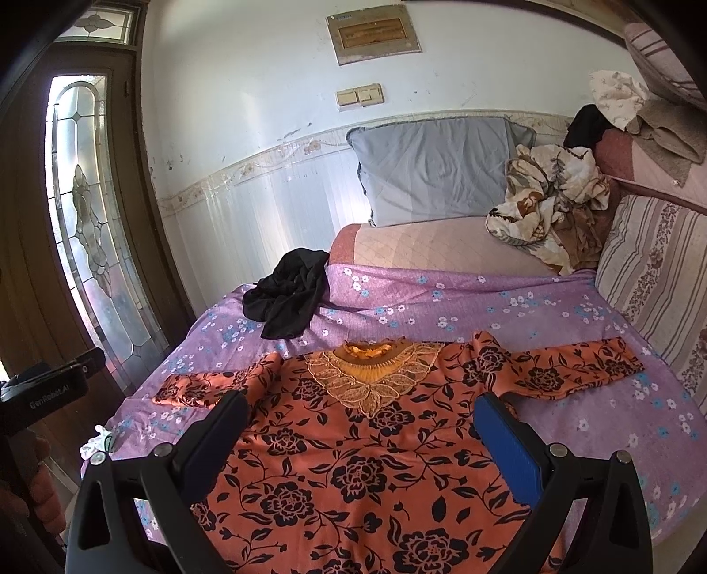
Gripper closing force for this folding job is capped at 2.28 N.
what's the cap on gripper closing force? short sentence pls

The gripper closing force is capped at 2.28 N.

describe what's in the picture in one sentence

An orange top with black flowers is laid out on a purple floral sheet between two gripper arms, with pillows and crumpled cloth behind it and a door with patterned glass on the left.

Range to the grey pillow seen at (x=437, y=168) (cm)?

75.5 cm.

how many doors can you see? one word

One

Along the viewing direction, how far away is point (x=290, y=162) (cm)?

91.0 cm.

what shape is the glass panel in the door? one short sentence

It's a tall, narrow panel, much longer than it is wide.

